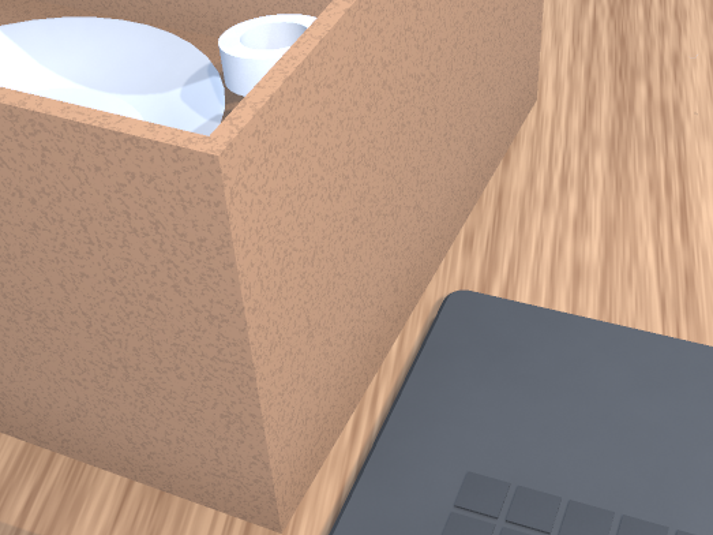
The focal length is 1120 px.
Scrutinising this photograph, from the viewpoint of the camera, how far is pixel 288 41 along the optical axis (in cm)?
53.5

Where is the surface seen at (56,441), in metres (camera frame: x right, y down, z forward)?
(-0.116, 0.067, 0.435)

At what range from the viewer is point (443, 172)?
1.578ft

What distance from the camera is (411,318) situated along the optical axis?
486mm

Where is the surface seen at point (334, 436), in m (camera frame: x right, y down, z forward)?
(-0.008, 0.066, 0.434)

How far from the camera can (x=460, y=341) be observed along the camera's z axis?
45.8cm

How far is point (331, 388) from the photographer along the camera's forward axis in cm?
41.8

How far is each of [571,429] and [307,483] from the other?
102mm

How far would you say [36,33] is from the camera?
63.9cm

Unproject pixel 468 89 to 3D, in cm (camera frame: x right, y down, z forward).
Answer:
(4.8, -7.7, 48.4)

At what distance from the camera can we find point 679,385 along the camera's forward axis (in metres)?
0.434

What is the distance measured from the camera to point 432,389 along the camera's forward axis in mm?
439

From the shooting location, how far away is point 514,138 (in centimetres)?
58.1
